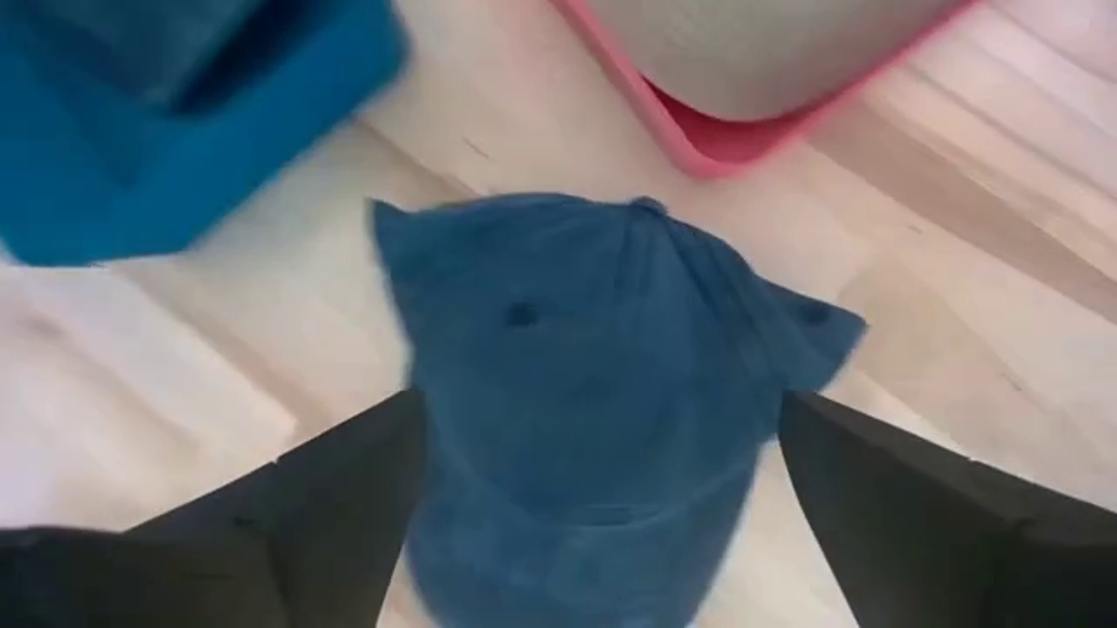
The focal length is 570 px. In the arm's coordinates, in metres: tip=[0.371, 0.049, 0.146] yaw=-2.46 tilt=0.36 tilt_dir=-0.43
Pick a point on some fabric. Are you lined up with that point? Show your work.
Fabric: at (615, 351)
Where the gripper would land: (626, 364)
Gap right in the image ≈ -0.004 m
Gap up in the image ≈ 0.005 m
Image right, in the arm's axes = (cos(yaw), sin(yaw)) = (cos(-2.46), sin(-2.46)) = (-0.777, -0.630)
Image up, in the arm's axes = (-sin(yaw), cos(yaw)) = (0.630, -0.777)
Move = gap right × image right + gap up × image up = -0.004 × (-0.777, -0.630) + 0.005 × (0.630, -0.777) = (0.006, -0.001) m
Goal = tip + move = (0.371, 0.049) + (0.006, -0.001) = (0.377, 0.048) m
Distance to move = √(0.006² + (-0.001)²) = 0.006 m
Lined up (within 0.02 m)? 0.006 < 0.02, so yes
